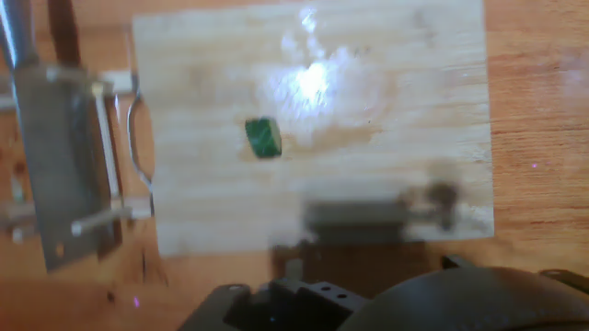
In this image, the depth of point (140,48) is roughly 9.4 in.
